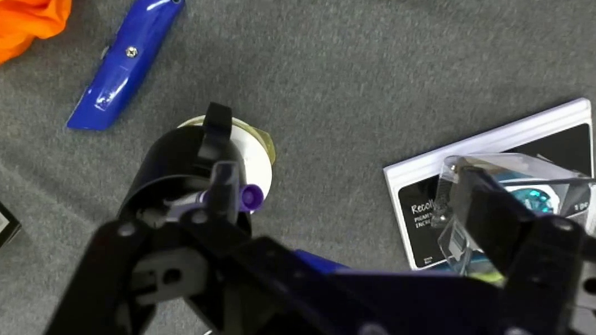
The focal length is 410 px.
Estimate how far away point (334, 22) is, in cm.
34.1
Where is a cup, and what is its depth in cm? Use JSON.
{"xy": [157, 156], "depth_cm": 27.0}
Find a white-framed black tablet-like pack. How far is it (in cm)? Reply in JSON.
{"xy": [487, 148], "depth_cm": 39.5}
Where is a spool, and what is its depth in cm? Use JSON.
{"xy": [258, 158], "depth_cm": 35.0}
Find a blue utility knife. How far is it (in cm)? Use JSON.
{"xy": [126, 64], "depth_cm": 32.1}
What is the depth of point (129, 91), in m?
0.33
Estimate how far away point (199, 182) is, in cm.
25.0
